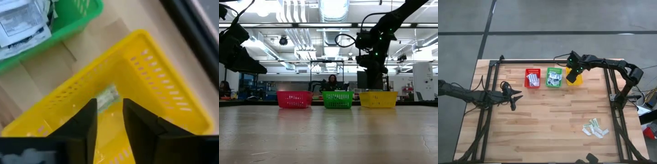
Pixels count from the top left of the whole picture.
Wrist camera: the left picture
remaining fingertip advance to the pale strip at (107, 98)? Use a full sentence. The axial distance from the jaws to the pale strip at (107, 98) is 58 mm.
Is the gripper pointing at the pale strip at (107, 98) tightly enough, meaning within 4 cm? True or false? true
